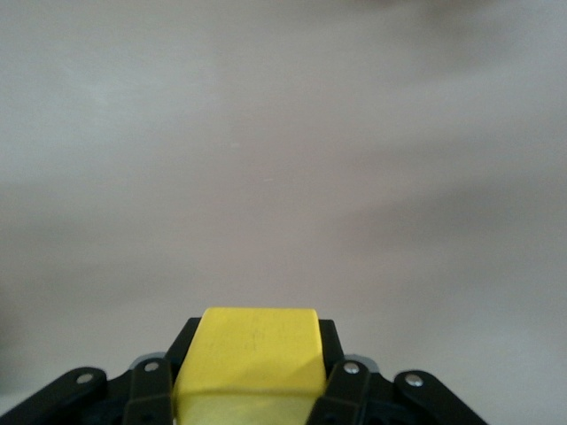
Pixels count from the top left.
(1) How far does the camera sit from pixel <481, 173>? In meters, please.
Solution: 0.497 m from the camera.
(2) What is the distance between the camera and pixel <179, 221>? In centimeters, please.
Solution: Estimated at 51.8 cm.
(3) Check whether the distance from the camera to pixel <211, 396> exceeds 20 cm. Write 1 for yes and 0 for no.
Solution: 0
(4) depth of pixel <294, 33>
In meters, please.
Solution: I'd estimate 0.438 m.
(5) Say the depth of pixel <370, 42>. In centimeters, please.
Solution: It's 44.2 cm away.
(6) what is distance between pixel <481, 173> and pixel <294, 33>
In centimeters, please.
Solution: Just about 33.0 cm.
